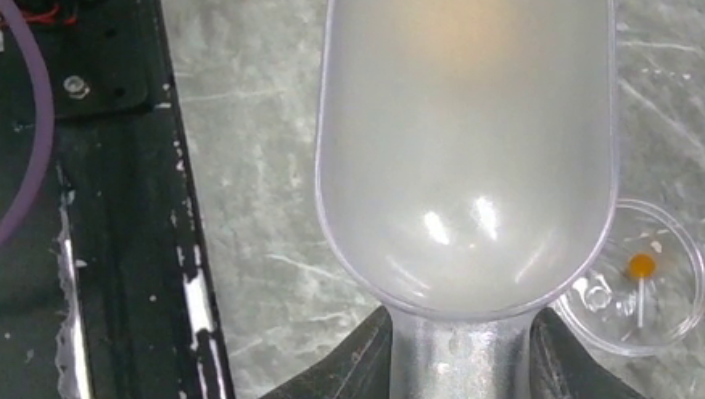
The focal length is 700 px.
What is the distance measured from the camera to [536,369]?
0.105 metres

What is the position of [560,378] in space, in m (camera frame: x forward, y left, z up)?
(0.095, -0.030, -0.026)

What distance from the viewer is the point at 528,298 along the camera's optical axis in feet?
0.398

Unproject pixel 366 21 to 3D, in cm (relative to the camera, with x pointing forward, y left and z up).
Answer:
(13.9, -0.3, 3.4)

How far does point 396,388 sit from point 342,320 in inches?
10.42

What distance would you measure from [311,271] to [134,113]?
0.136 m

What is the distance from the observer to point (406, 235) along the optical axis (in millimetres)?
129

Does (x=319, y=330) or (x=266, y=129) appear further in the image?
(x=266, y=129)

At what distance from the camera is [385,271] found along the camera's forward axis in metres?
0.126

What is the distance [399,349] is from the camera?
0.123 meters

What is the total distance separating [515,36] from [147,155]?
31.9cm

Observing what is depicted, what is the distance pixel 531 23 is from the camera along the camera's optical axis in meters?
0.134

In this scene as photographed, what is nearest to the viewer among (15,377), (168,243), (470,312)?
(470,312)

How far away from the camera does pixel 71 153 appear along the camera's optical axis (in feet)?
1.371

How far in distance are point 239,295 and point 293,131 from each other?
10.2cm

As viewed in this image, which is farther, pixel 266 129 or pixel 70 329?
pixel 266 129

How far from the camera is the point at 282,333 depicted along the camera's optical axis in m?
0.381

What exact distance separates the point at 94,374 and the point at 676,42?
0.409m

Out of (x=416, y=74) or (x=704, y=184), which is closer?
(x=416, y=74)

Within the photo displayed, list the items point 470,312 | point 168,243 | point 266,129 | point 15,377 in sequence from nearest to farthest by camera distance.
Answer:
point 470,312 < point 15,377 < point 168,243 < point 266,129

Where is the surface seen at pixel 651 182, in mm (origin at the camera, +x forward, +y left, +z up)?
(415, -187, 11)

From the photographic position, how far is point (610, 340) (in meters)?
0.377

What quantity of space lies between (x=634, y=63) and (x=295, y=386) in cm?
41.7
